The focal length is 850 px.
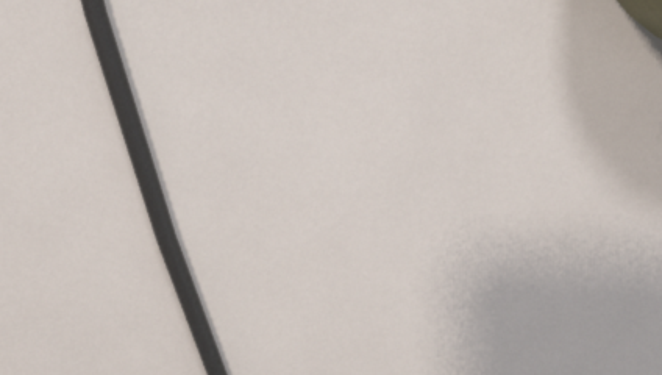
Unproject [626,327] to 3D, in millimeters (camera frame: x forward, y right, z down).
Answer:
(147, 49, 23)

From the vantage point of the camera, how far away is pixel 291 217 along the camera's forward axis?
13.2 centimetres

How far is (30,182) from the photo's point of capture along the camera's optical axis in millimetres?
123

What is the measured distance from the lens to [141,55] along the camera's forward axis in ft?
0.39

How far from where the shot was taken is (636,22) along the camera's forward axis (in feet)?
0.43

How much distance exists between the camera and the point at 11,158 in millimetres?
121

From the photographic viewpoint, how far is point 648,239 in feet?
0.47

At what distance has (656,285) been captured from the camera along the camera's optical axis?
146 mm

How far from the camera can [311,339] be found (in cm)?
13.9

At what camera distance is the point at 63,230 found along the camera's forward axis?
126 millimetres
